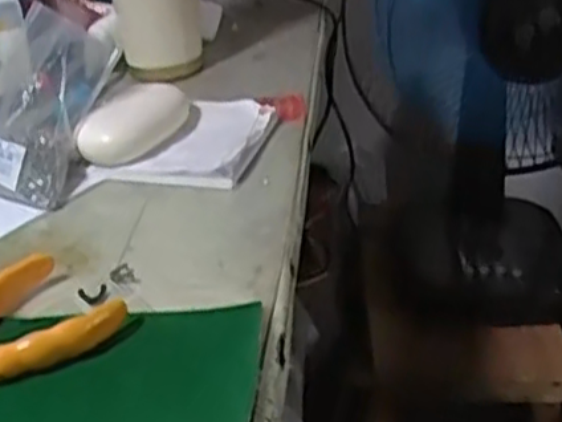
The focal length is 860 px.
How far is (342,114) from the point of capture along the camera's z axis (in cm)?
118.0

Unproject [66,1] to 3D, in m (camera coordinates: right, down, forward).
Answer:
(-0.205, -0.200, 0.820)

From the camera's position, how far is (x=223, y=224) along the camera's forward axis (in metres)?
0.53

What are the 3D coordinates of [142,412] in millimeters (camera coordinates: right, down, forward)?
(-60, 87, 373)

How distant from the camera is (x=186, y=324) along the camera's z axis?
17.00 inches

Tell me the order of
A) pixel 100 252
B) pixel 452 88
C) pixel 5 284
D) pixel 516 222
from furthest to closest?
1. pixel 516 222
2. pixel 452 88
3. pixel 100 252
4. pixel 5 284

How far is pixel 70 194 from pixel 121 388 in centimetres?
21.0

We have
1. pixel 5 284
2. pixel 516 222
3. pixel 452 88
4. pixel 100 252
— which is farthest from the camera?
pixel 516 222

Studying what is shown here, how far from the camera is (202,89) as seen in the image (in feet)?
2.42

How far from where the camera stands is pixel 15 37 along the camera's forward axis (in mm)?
651

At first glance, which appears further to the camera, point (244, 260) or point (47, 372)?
point (244, 260)

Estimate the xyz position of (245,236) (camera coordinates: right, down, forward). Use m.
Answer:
(-0.021, 0.015, 0.508)

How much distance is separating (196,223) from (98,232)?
59mm

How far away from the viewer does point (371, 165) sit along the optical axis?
1.28m

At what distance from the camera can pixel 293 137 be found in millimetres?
624

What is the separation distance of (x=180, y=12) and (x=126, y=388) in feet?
1.33

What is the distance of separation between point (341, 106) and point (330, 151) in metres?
0.13

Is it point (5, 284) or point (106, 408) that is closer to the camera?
point (106, 408)

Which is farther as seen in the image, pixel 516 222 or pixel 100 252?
pixel 516 222

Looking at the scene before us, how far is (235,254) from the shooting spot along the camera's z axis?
1.610 ft

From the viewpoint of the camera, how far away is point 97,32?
2.374ft

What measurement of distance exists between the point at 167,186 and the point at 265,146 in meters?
0.08

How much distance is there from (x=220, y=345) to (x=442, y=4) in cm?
50.3
